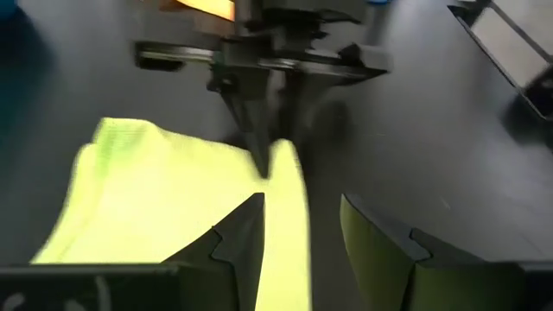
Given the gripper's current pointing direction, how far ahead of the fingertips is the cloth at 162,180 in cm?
Around 8.2 cm.
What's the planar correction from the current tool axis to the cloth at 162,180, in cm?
Left 9.3 cm, down 2.7 cm.
